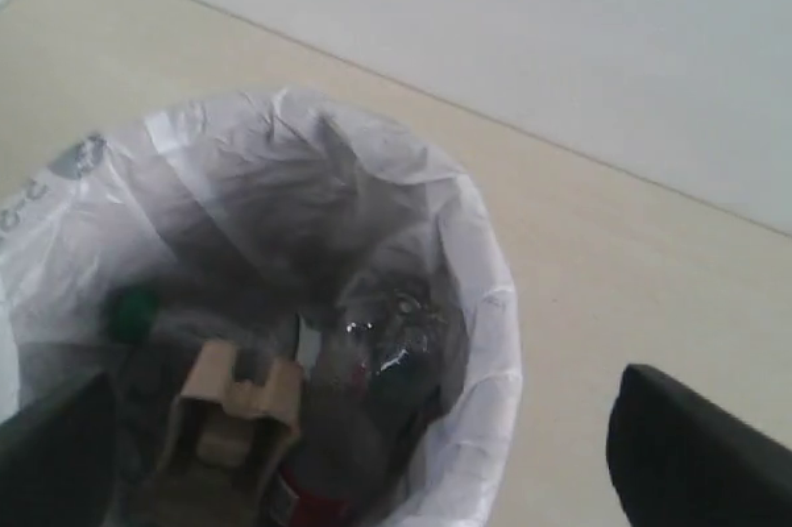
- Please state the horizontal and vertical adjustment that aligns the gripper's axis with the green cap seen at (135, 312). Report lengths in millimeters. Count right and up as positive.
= [-133, -101]
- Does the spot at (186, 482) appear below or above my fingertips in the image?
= below
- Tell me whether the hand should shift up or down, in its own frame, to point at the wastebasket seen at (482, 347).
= down
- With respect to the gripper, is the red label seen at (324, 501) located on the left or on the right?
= left
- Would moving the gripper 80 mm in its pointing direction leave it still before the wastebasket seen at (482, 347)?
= yes
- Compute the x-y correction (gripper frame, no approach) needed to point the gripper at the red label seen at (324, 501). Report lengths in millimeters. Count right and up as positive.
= [-21, -181]
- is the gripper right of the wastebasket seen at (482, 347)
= no
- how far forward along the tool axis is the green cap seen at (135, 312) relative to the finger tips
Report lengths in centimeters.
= 24.1
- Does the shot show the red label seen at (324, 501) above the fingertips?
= no
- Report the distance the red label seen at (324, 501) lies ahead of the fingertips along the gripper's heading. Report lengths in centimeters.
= 17.7
